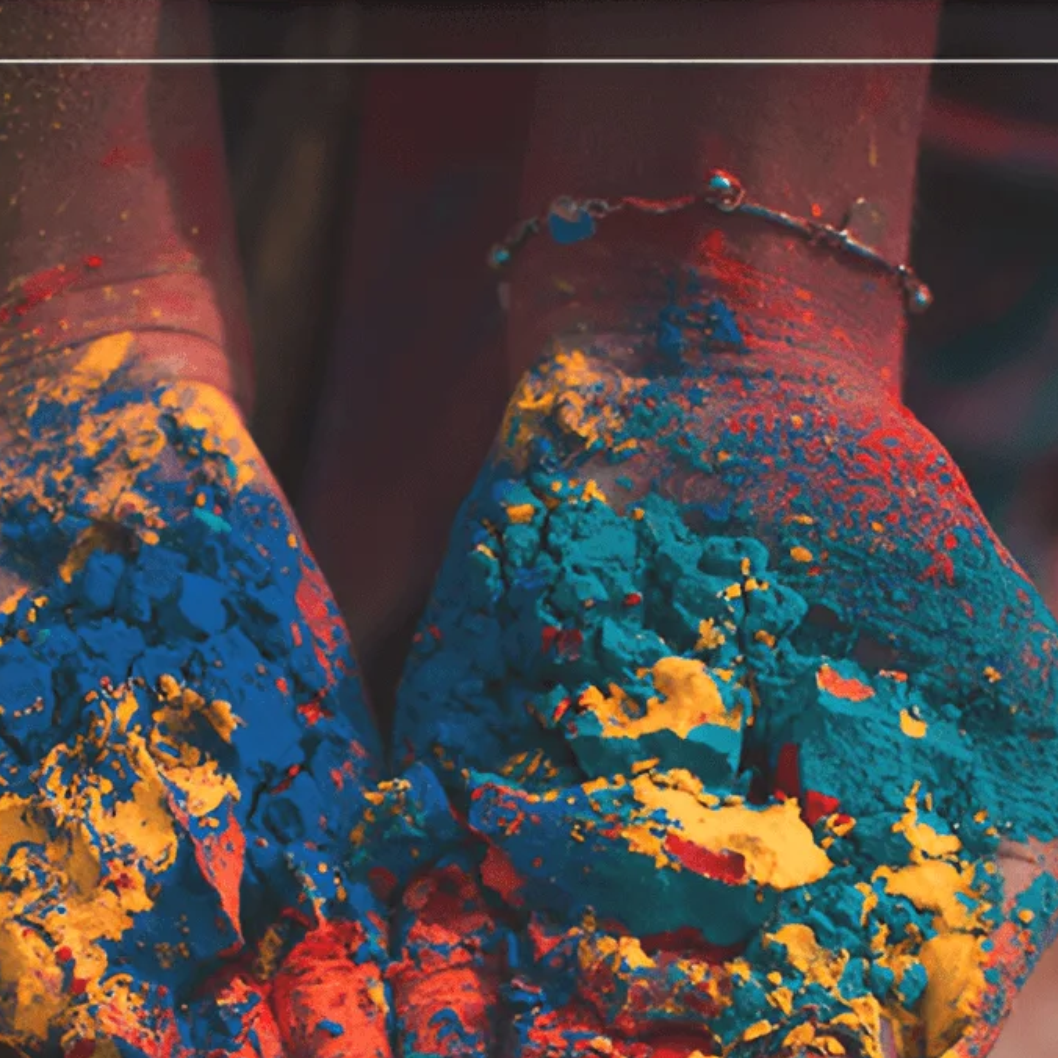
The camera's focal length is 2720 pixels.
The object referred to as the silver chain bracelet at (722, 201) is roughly 5.9 cm long.
